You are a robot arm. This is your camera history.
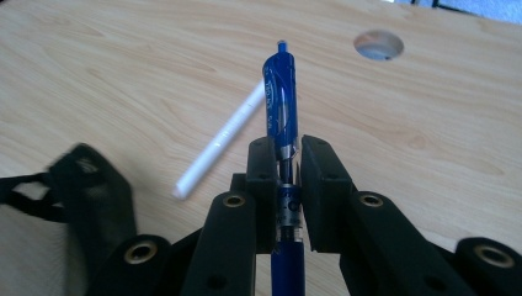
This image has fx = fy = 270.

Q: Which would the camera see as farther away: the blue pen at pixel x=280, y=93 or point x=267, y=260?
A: Point x=267, y=260
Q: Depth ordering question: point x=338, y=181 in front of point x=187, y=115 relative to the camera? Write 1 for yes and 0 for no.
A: 1
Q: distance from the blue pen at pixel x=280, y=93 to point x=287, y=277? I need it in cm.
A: Roughly 6.8 centimeters
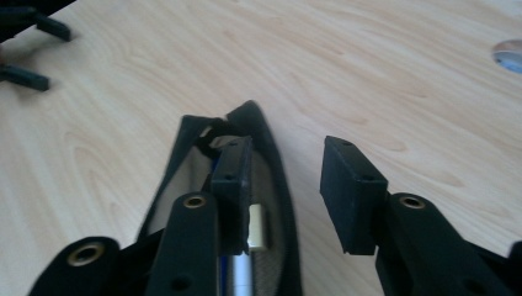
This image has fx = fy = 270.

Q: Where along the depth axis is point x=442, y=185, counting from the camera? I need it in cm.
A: Roughly 21.8 centimeters
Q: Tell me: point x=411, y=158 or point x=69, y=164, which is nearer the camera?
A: Point x=411, y=158
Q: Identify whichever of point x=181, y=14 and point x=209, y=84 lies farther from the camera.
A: Point x=181, y=14
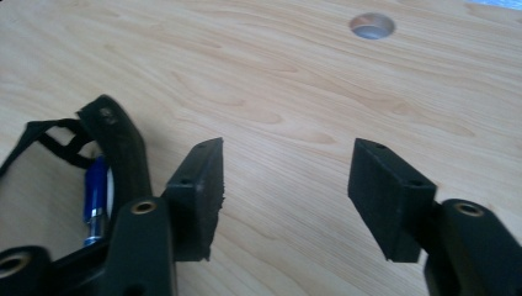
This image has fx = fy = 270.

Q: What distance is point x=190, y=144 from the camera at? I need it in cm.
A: Roughly 23.9 centimeters
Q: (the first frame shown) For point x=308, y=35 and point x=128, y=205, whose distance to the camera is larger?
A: Point x=308, y=35
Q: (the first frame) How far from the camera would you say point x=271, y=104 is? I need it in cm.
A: Roughly 11.0 centimeters
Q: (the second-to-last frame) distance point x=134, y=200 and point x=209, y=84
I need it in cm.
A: Roughly 14.7 centimeters
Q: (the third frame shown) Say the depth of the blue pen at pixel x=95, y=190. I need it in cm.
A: Roughly 21.1 centimeters
